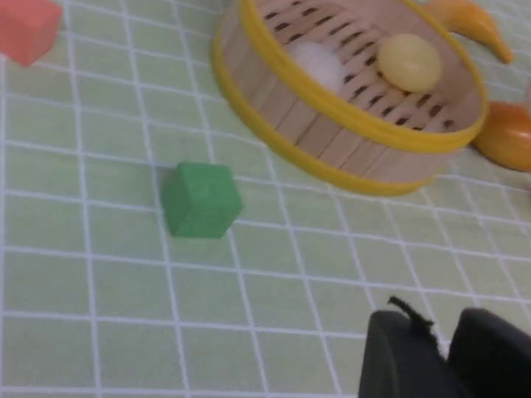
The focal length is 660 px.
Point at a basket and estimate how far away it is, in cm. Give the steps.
Location: (372, 138)
Endpoints: (232, 2), (456, 151)
Size in the image = sqrt((456 - 232)^2 + (151 - 2)^2) = 269 px
Actual size: about 20.3 cm
Distance from the camera = focal length * actual size / size in the image = 660 * 20.3 / 269 = 49.8 cm
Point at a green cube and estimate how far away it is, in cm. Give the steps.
Location: (202, 203)
Endpoints: (160, 198), (241, 202)
Size in the image = sqrt((241 - 160)^2 + (202 - 198)^2) = 81 px
Actual size: about 5.2 cm
Distance from the camera = focal length * actual size / size in the image = 660 * 5.2 / 81 = 42.4 cm
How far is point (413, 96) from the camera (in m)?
0.580
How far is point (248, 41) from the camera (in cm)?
49.3
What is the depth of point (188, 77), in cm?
52.5
